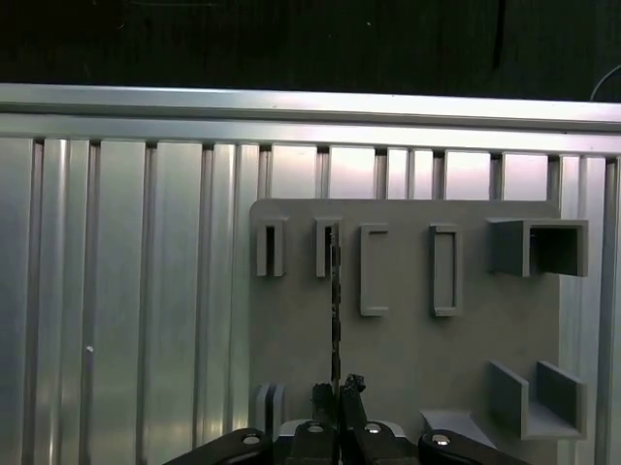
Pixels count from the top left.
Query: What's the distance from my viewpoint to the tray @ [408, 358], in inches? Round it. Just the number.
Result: 10
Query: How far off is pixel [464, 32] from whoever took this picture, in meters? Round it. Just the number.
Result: 1.06
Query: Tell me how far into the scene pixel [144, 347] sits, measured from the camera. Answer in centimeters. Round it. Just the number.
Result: 26
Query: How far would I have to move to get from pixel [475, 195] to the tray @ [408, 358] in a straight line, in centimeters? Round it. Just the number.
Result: 12
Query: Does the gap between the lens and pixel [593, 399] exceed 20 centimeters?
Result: yes
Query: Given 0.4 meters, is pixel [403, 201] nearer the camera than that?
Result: yes
